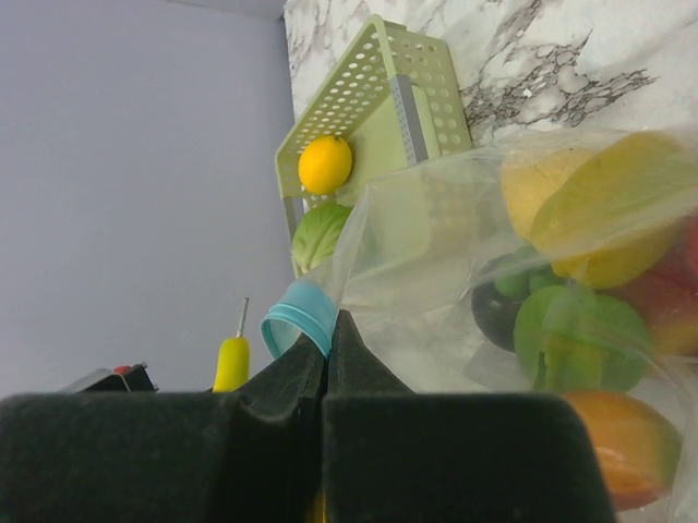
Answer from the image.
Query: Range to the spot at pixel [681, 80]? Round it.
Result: Depth: 24 centimetres.
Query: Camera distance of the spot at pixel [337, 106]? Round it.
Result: Somewhere near 49 centimetres.
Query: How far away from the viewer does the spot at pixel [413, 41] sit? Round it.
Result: Its depth is about 37 centimetres.
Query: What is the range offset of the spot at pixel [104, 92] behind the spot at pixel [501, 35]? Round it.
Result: 29 centimetres.
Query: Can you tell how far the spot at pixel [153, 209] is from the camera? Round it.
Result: Close to 67 centimetres.
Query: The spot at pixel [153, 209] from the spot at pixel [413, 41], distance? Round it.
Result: About 49 centimetres, straight-line.
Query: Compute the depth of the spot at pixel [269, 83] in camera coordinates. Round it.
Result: 77 centimetres or so.
